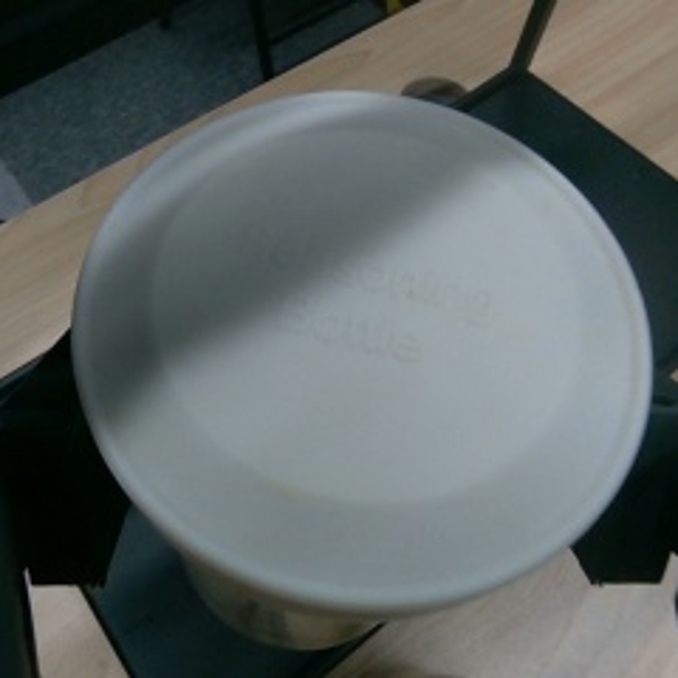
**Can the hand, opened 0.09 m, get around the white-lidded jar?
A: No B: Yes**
B

